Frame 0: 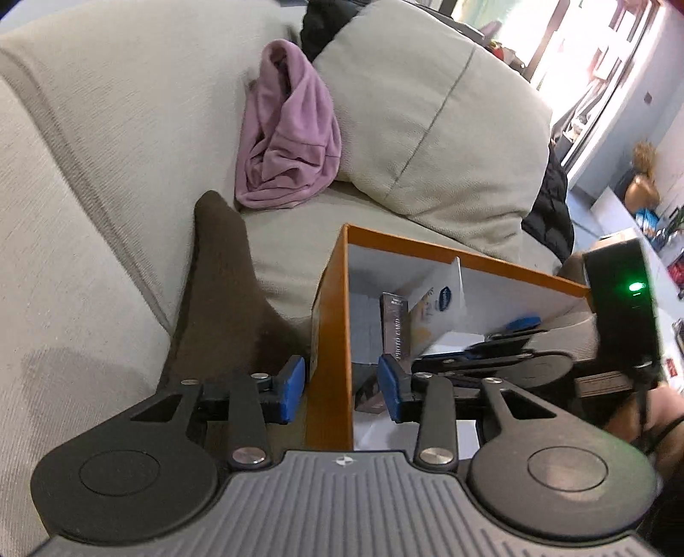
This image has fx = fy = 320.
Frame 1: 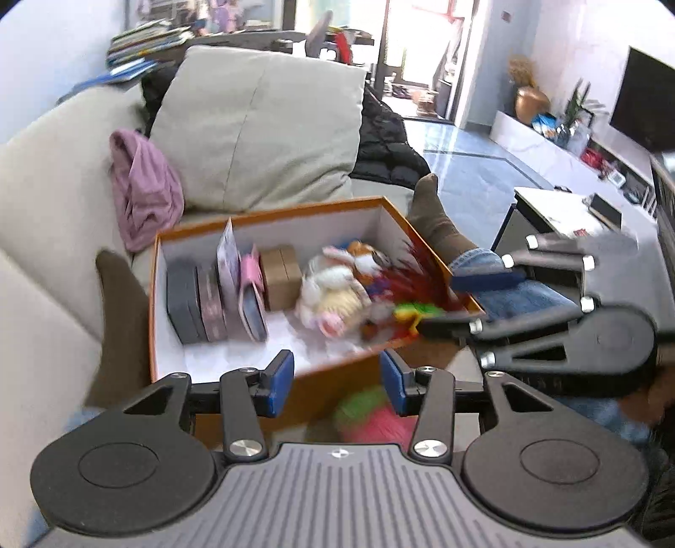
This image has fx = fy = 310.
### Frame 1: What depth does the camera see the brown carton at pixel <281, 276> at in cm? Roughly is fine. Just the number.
35

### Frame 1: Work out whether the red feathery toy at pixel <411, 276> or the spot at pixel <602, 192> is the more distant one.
spot at pixel <602, 192>

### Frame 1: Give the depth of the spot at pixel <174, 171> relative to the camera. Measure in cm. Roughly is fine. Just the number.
46

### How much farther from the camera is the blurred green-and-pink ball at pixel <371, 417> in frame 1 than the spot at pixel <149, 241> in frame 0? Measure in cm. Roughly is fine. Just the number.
4

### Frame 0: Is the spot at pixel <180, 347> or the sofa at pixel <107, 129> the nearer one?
sofa at pixel <107, 129>

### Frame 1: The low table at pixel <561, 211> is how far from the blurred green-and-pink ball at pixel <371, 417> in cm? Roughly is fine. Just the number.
81

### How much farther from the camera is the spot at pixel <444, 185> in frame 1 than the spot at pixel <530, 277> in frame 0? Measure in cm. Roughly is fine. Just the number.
138

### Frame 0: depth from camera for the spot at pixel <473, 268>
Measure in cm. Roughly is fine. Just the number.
24

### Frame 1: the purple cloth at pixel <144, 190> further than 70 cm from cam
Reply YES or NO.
NO

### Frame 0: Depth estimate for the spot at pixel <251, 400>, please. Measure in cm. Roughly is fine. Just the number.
9

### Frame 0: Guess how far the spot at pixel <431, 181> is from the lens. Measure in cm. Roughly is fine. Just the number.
39

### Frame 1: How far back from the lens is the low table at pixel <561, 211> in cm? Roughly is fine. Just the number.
70

